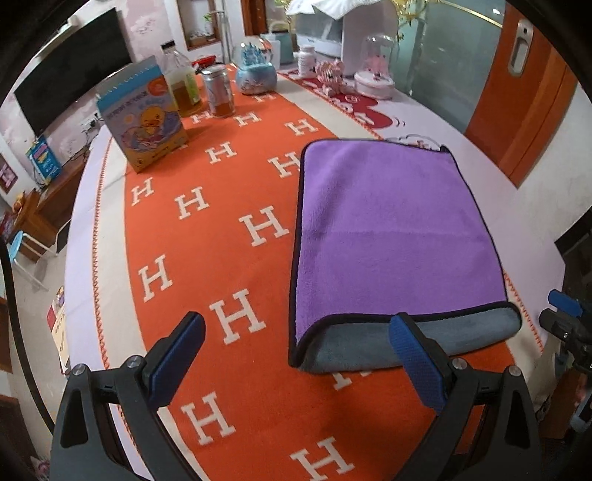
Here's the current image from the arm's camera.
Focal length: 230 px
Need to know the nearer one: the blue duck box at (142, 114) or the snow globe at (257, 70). The blue duck box
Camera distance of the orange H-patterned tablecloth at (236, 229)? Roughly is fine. 10 inches
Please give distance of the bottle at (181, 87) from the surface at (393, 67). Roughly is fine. 25 inches
